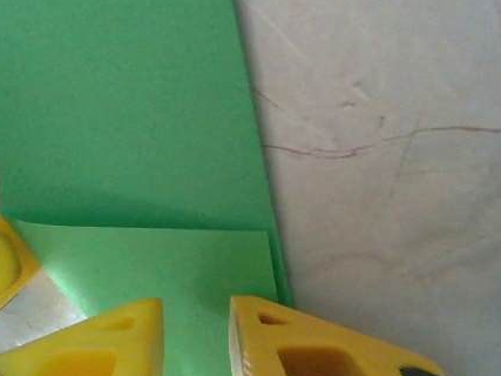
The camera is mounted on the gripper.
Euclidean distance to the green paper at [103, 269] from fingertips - 1.6 inches
